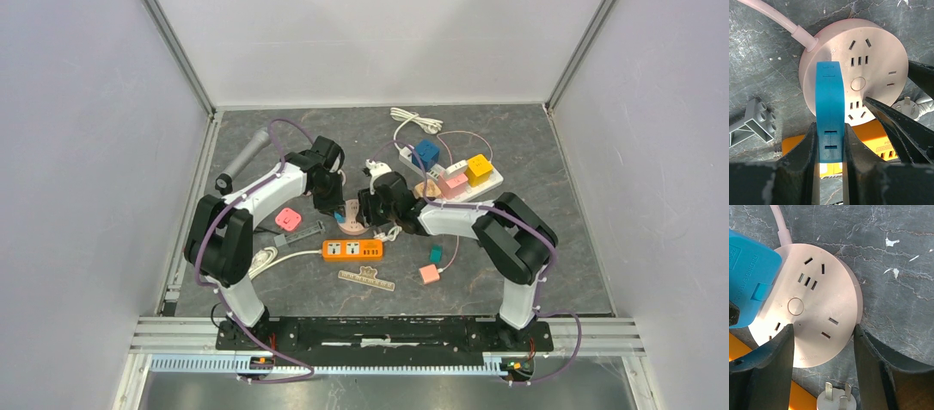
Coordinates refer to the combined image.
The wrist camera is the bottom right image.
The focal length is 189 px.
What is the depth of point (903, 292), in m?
0.153
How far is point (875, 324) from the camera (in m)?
0.162
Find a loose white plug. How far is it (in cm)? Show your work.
Position in the image: (834, 399)
Edges: (818, 396), (853, 396)
Apparent size = 853 - 818 = 35 px
Actual size: about 3.1 cm
Depth = focal length * actual size / apparent size = 189 * 3.1 / 35 = 16.7 cm
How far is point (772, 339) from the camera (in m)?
0.110
